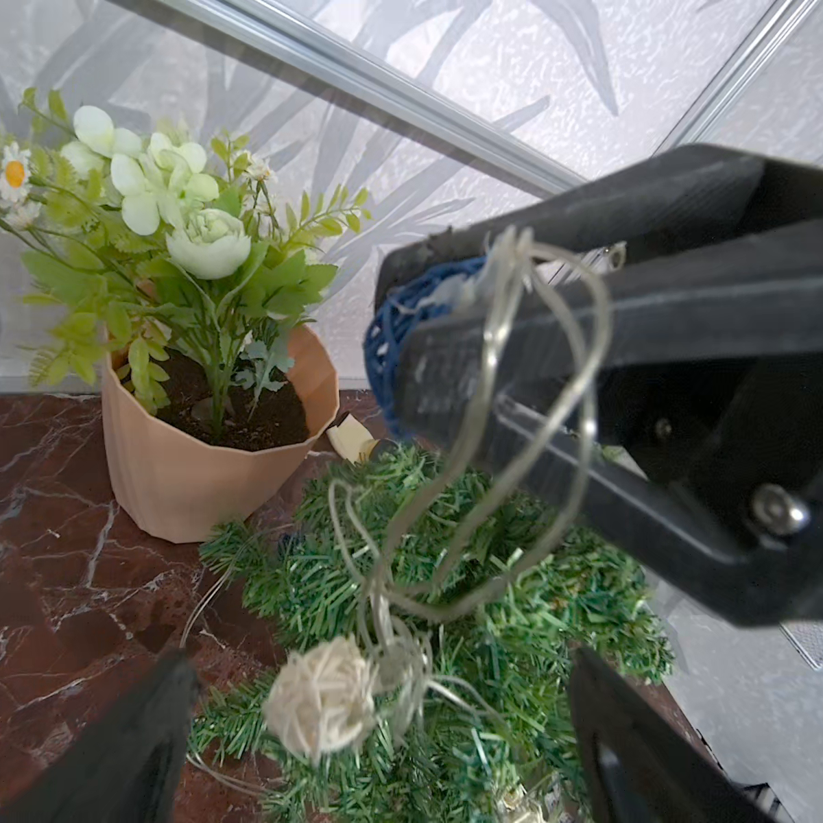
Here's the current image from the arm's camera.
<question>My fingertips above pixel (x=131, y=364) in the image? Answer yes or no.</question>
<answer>No</answer>
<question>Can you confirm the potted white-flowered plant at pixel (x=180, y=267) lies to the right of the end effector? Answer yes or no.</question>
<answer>No</answer>
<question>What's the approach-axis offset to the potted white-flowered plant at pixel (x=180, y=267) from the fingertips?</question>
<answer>About 9 in</answer>
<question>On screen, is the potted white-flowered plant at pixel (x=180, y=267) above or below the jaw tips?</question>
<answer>Above</answer>
